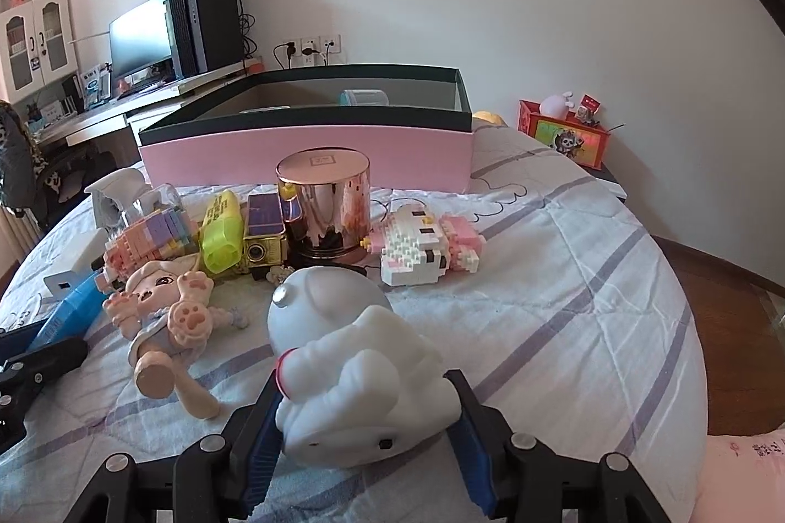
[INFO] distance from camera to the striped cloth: 13.0 centimeters.
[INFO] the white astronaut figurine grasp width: 4.1 centimeters.
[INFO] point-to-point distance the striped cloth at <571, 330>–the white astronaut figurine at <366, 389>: 10.6 centimeters.
